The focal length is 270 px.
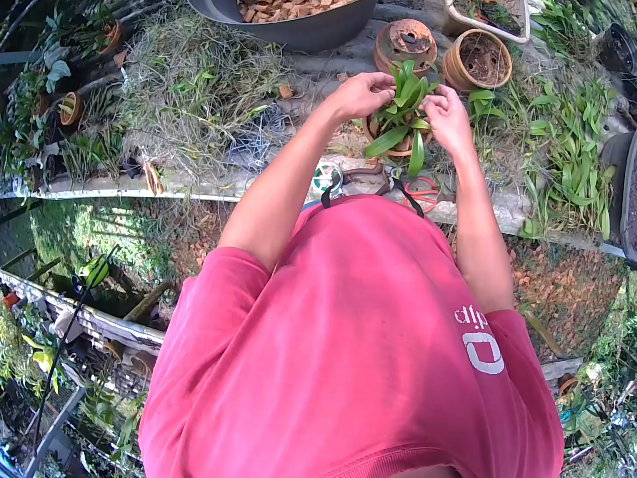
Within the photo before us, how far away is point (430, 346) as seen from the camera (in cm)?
20.1

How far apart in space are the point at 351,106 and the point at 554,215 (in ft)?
2.56

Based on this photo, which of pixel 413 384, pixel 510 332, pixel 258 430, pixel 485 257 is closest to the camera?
pixel 258 430

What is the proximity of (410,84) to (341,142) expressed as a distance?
0.969ft

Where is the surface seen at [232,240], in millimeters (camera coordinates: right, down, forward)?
(-104, 1, 316)

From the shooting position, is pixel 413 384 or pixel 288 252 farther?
pixel 288 252

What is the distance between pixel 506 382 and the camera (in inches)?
6.91

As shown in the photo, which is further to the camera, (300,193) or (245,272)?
(300,193)

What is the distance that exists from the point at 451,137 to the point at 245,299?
0.38 m

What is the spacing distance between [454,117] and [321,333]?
1.276 feet

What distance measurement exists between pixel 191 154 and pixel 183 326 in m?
0.52

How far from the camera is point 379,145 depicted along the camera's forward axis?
18.41 inches

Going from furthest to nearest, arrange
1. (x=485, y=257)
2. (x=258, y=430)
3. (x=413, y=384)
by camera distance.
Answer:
(x=485, y=257)
(x=413, y=384)
(x=258, y=430)

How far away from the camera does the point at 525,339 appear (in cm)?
25.4

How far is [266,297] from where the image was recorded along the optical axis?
11.10 inches

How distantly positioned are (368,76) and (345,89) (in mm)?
56

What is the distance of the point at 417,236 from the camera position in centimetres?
34.5

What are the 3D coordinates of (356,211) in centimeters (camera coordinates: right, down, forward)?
(5.5, -4.1, 39.0)

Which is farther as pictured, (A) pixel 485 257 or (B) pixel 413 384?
(A) pixel 485 257

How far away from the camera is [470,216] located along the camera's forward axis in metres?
0.37

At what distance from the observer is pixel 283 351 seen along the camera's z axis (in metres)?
0.20

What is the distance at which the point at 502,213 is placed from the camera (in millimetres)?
700

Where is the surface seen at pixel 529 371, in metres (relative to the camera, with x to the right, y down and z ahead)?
(0.222, 0.142, 0.194)
